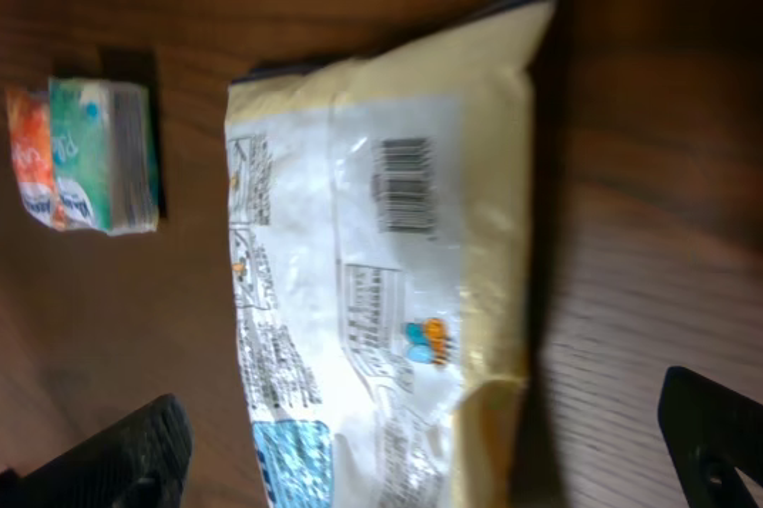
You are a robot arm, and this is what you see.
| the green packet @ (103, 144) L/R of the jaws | Left |
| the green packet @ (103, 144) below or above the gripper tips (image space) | Above |
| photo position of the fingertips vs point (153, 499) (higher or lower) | Higher |
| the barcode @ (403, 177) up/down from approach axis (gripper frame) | 38 mm up |
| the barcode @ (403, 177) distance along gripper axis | 51 mm |
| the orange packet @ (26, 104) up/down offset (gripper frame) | 42 mm up |
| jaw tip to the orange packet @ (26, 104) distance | 283 mm |
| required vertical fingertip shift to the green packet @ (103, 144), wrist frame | 28 mm up |
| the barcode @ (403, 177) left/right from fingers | 2 mm left |
